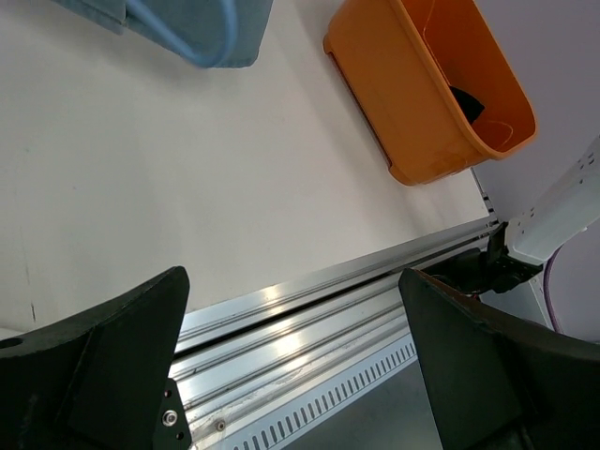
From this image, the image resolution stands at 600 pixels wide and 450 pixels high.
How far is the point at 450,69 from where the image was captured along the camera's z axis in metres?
0.75

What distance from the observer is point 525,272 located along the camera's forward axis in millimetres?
528

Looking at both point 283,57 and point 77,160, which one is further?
point 283,57

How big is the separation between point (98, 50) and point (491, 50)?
66.5cm

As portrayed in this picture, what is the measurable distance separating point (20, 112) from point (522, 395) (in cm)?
45.4

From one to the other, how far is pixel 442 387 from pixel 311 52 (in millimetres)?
634

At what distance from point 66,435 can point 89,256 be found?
320mm

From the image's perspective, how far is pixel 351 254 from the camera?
21.26 inches

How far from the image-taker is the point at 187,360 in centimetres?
37.2

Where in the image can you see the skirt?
(239, 23)

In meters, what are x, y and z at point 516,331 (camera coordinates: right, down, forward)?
(0.049, 0.023, 0.082)

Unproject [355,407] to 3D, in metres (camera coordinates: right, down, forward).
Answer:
(0.069, 0.228, 0.464)

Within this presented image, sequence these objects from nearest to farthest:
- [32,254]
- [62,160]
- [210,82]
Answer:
[32,254] < [62,160] < [210,82]

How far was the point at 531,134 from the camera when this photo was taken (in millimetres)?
638

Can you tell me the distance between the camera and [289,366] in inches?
16.97

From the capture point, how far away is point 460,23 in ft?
2.31

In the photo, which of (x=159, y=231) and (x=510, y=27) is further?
(x=510, y=27)

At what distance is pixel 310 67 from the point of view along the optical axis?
62.0 cm
